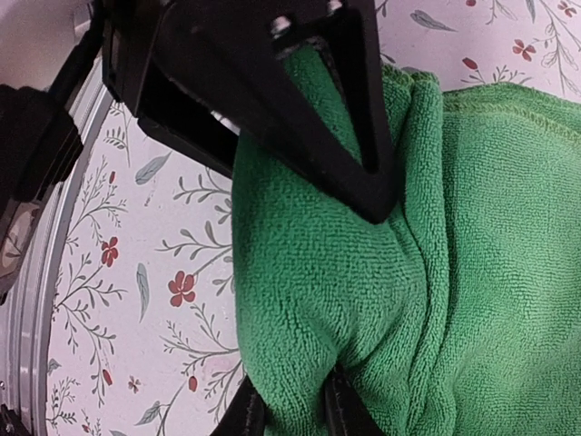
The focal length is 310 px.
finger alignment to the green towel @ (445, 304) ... Right by 5.2 cm; up by 1.8 cm.
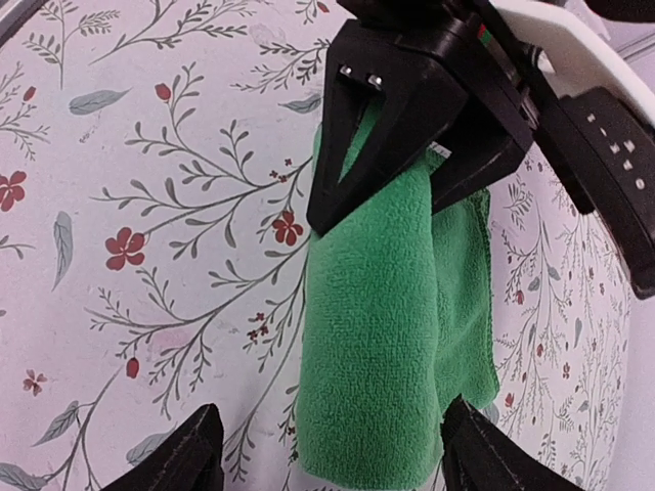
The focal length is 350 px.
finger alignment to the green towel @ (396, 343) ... Right by 2.0 cm; up by 1.5 cm.
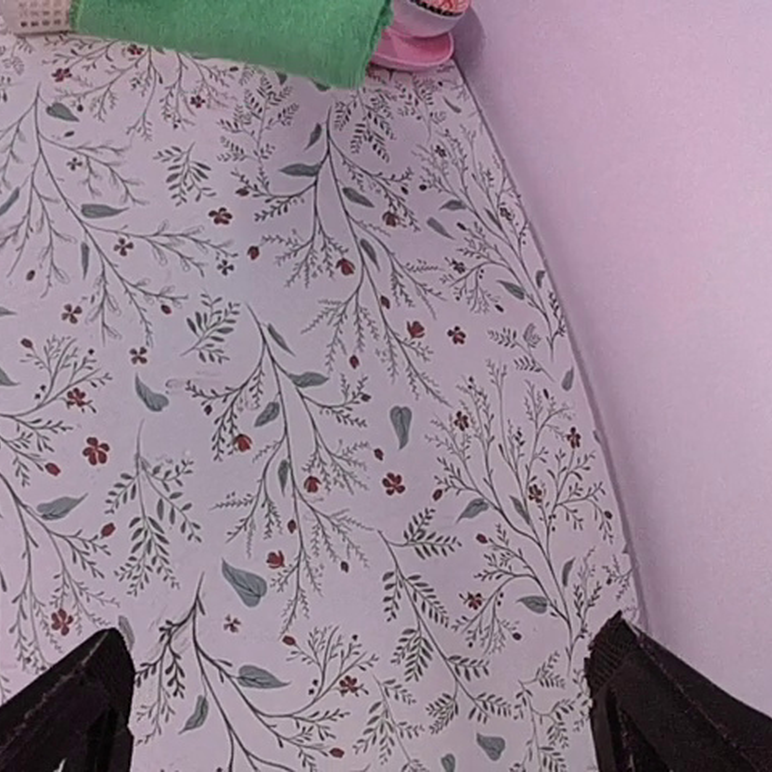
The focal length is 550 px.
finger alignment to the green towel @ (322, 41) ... Left by 1.4 cm; up by 13.3 cm.
